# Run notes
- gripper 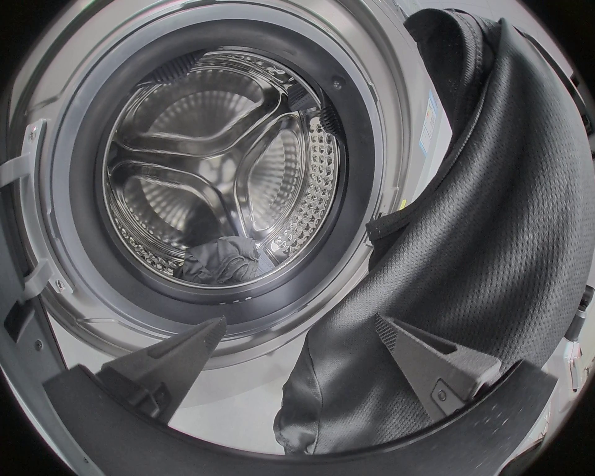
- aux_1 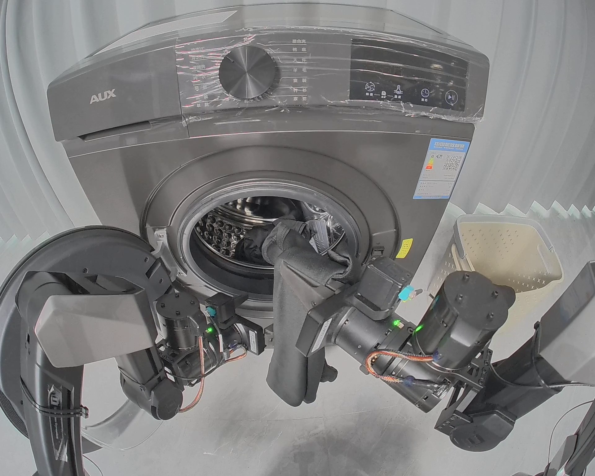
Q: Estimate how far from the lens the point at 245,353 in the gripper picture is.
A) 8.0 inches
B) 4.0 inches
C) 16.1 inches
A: A)
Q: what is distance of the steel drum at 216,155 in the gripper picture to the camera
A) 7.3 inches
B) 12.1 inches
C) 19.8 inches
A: B)
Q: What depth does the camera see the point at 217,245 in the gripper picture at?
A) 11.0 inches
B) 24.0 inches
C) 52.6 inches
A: A)
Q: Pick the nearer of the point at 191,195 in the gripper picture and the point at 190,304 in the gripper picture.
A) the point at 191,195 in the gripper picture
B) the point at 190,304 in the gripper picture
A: B)
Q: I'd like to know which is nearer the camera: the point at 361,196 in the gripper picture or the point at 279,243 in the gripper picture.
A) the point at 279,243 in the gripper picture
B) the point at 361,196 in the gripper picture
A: B)
